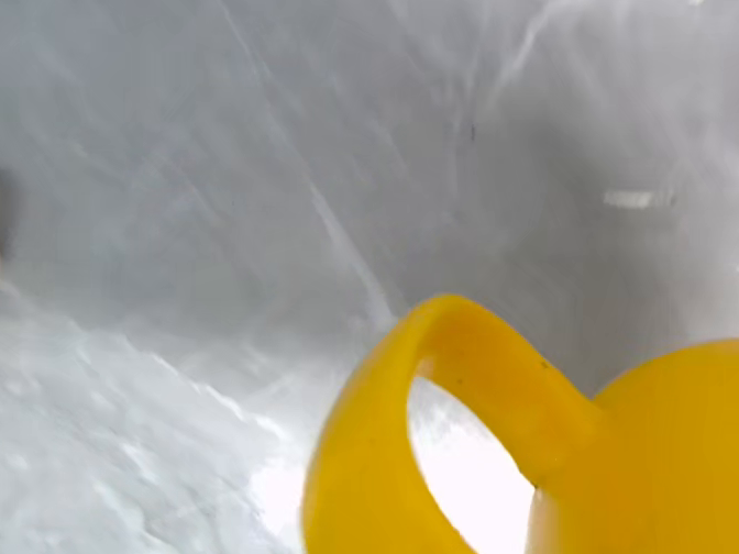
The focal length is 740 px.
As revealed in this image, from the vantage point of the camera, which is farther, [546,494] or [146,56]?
[146,56]

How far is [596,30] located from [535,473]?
123mm

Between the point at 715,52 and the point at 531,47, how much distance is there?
0.159ft

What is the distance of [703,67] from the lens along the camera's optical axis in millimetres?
187

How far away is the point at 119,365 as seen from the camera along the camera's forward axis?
8.41 inches

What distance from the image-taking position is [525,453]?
0.110 meters

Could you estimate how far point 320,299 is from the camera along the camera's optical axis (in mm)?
205

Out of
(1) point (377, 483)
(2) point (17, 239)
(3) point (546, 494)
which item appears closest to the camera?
(1) point (377, 483)

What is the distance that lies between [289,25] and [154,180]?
50 millimetres

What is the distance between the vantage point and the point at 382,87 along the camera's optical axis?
19.9 cm

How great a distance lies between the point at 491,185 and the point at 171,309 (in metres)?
0.089

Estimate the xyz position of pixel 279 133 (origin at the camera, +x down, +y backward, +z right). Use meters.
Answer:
(-0.033, -0.203, -0.020)

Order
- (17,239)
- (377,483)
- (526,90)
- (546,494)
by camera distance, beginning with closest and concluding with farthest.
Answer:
(377,483) → (546,494) → (526,90) → (17,239)

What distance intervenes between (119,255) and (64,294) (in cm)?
1.7

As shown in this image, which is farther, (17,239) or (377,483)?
(17,239)

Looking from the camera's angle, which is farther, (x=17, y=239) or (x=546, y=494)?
(x=17, y=239)

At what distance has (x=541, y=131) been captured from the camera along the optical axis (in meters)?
0.194

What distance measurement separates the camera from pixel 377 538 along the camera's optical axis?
6.5 centimetres

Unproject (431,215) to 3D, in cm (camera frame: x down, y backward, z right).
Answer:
(-1.4, -19.9, 1.7)

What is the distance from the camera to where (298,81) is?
7.92 inches

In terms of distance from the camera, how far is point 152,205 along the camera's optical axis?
0.685 feet

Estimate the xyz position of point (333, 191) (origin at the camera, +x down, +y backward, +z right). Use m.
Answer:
(-0.020, -0.202, -0.007)

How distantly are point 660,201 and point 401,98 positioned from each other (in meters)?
0.072
